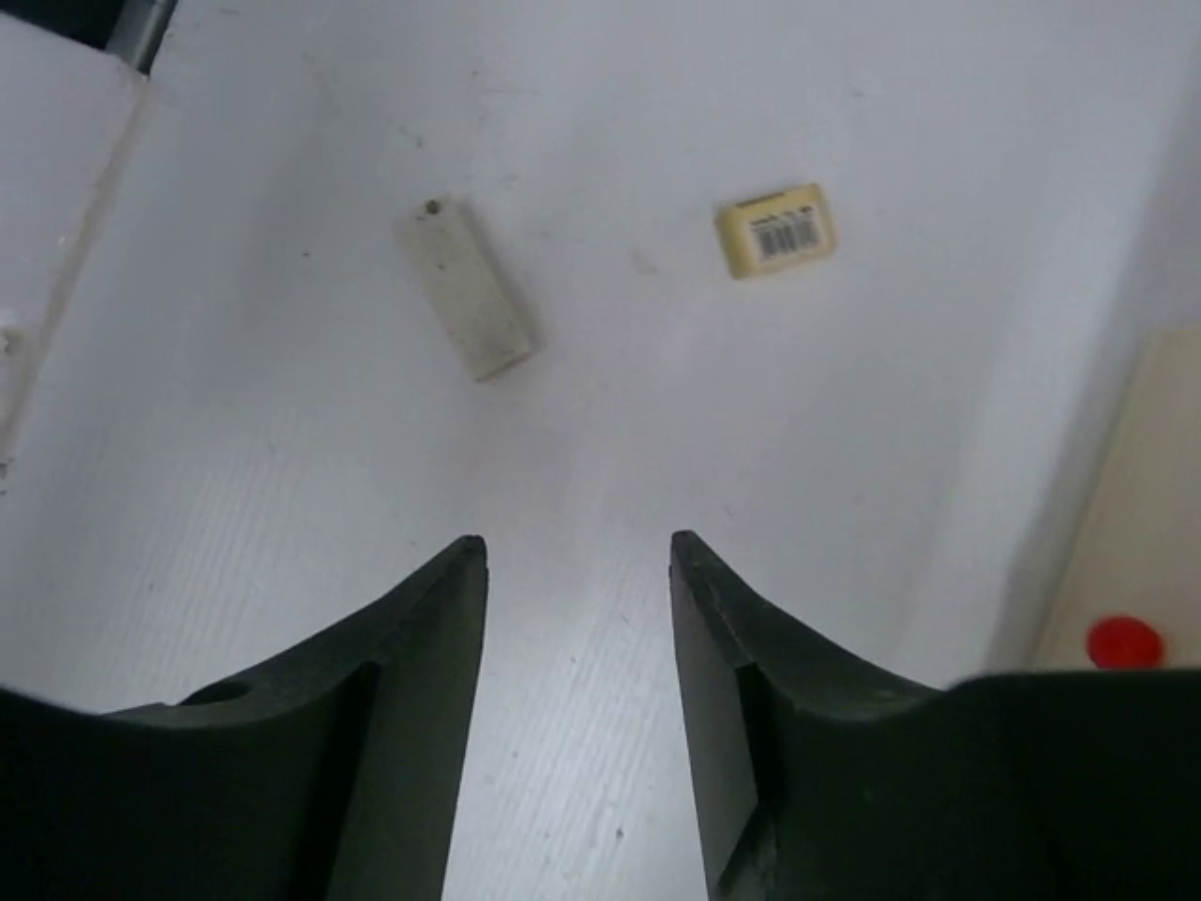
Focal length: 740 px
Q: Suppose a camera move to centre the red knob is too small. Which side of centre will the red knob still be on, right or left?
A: Right.
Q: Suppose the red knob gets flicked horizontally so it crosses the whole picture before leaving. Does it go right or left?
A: Left.
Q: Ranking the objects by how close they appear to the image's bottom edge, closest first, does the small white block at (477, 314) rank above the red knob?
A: No.
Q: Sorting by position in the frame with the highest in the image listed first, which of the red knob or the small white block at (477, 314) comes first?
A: The small white block.
